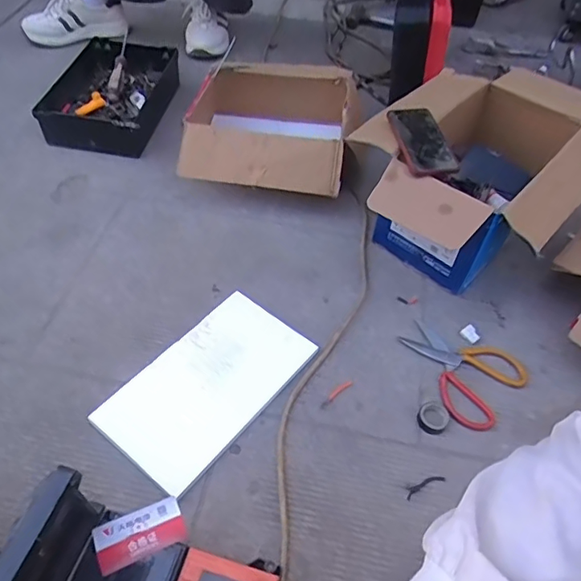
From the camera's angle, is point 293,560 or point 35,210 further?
point 35,210

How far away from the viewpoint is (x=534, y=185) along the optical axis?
90.2cm

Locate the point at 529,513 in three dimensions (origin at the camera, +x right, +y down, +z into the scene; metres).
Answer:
(0.144, 0.135, 0.314)

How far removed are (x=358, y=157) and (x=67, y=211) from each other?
23.23 inches

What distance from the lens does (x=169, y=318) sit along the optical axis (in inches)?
34.69

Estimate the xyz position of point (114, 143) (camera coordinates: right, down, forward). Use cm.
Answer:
(-38.8, -32.4, 113.4)

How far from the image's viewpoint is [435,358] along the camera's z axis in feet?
2.82

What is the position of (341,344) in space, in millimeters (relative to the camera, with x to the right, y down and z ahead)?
(84, 90, 862)

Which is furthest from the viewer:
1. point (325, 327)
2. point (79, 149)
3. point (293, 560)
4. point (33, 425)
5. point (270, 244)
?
point (79, 149)

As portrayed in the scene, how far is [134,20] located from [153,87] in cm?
47.3

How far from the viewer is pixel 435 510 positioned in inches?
27.86

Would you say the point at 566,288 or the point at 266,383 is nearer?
the point at 266,383

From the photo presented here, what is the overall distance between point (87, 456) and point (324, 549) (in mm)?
349

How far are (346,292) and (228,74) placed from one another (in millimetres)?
587

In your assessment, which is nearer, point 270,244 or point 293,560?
point 293,560

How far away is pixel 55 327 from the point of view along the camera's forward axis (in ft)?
2.77

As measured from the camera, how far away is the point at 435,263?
37.03 inches

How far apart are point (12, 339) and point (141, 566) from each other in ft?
1.51

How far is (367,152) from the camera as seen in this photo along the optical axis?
39.47 inches

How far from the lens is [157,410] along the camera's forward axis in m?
0.78

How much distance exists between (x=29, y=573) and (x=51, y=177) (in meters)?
0.81

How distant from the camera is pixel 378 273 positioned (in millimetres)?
971

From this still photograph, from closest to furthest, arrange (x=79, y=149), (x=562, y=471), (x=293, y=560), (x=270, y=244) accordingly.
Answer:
(x=562, y=471) → (x=293, y=560) → (x=270, y=244) → (x=79, y=149)
